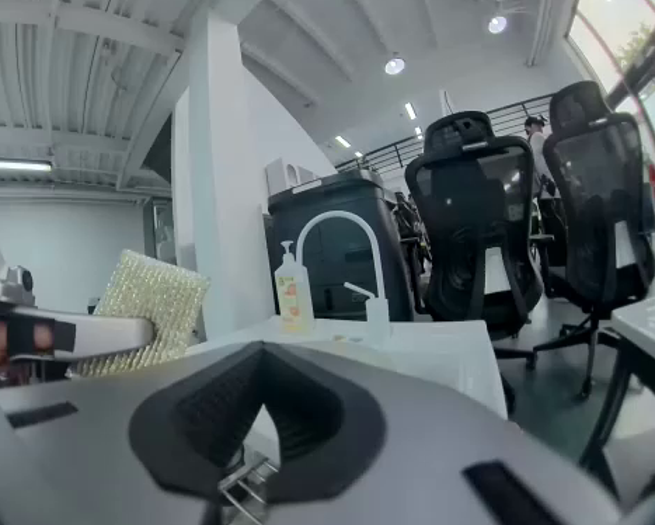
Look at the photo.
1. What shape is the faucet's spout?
A curved arch
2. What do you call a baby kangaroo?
A joey
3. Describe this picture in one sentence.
A wrist or gripper camera looks across a white sink with a faucet and a pump bottle, with a shiny yellowish textured pad held at the left and black office chairs in the background.
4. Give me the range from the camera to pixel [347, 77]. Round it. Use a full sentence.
The range from the camera to pixel [347, 77] is 15 ft.
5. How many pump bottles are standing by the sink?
One
